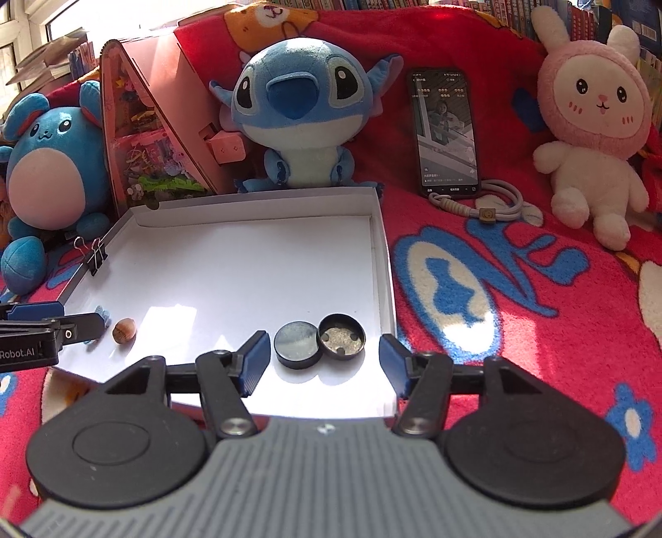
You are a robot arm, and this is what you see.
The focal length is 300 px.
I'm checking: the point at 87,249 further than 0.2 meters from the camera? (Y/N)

Y

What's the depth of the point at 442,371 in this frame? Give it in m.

roughly 0.083 meters

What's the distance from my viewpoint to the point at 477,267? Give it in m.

roughly 0.250 meters

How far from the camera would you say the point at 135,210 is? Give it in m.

roughly 0.328 meters

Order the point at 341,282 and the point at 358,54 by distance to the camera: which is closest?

the point at 341,282

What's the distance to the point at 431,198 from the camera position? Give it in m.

roughly 0.333 meters

